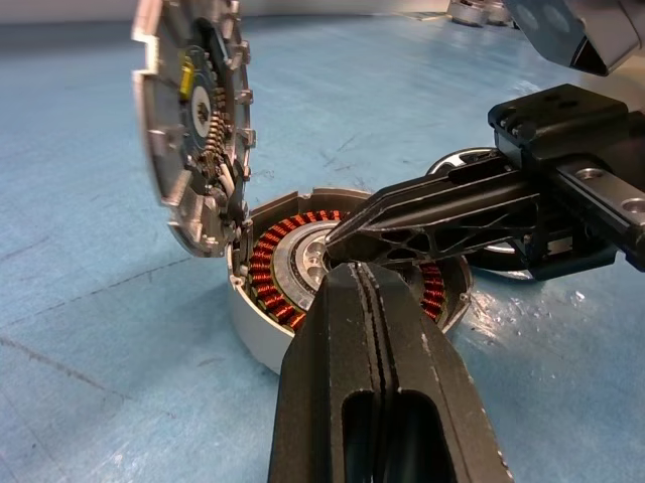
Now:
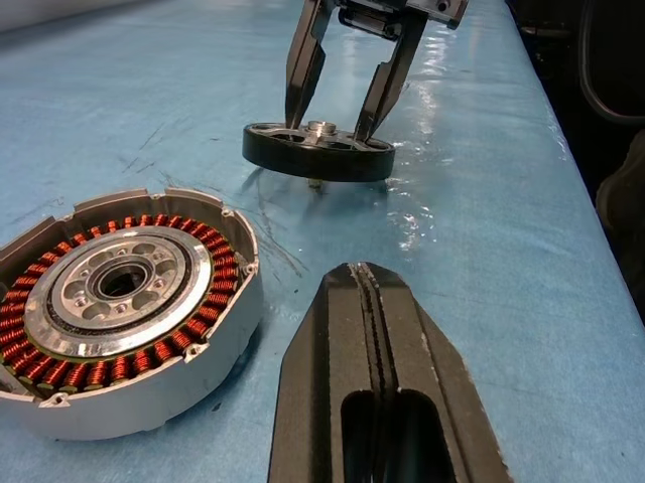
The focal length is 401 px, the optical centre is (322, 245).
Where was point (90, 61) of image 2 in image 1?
[300, 59]
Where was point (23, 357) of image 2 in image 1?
[274, 299]
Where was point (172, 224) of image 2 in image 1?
hidden
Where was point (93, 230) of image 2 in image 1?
[321, 213]
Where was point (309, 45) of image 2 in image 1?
hidden
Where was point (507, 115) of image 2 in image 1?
out of view
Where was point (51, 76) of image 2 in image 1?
[269, 64]
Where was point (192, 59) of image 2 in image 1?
[388, 81]
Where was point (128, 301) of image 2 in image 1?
hidden
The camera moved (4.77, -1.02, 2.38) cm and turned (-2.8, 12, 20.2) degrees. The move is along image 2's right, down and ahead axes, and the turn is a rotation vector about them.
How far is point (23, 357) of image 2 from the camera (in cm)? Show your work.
Match in image 1: (274, 299)
Lens distortion: small
Corrected for the turn = (274, 299) rotated by (2.8, -12, -20.2) degrees = (207, 310)
Disparity in x = 207 - 23 = 184 px
Pixels from centre = 207 - 322 = -115 px
Depth = (focal length * move right - pixels from centre * move ahead) / disparity = (401 * 4.77 - (-115) * 2.38) / 184 = (1912.77 - (-273.7)) / 184 = 2186.47 / 184 = 11.9 cm
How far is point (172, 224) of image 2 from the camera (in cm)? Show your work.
Match in image 1: hidden, so can't triangulate
Depth by eye: about 16.5 cm
